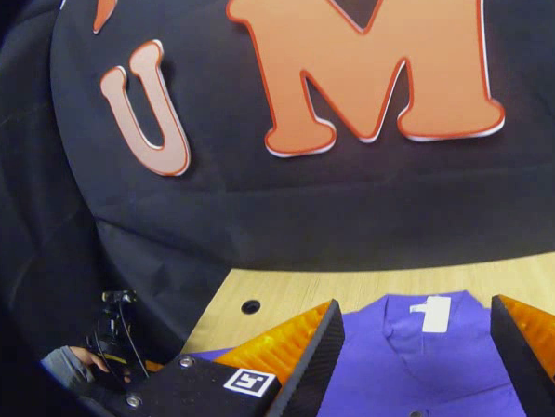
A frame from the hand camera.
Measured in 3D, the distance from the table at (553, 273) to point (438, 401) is 41.1cm.
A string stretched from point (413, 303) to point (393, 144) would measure 37.4cm.
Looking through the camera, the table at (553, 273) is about 42.1cm away.
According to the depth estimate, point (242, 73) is 41.4cm from the camera.
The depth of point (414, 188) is 44.2cm.
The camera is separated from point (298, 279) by 75.8cm.
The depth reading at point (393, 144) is 39.7cm.
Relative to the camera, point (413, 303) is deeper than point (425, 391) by 18.6cm.
